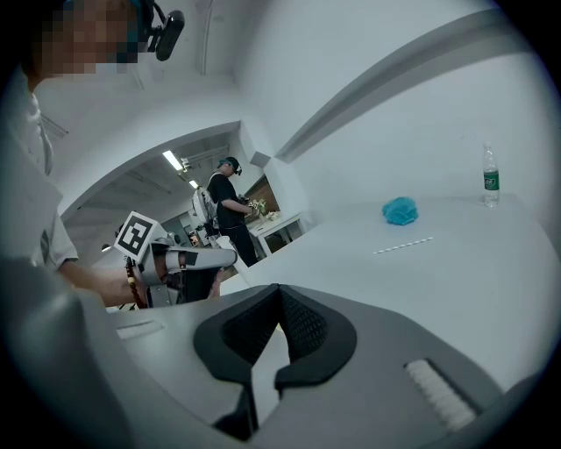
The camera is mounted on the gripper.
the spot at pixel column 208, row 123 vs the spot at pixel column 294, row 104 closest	spot at pixel column 294, row 104
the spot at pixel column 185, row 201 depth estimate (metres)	4.57
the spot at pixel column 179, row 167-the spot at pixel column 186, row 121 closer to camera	spot at pixel column 186, row 121
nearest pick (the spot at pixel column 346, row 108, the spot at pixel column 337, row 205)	spot at pixel column 346, row 108
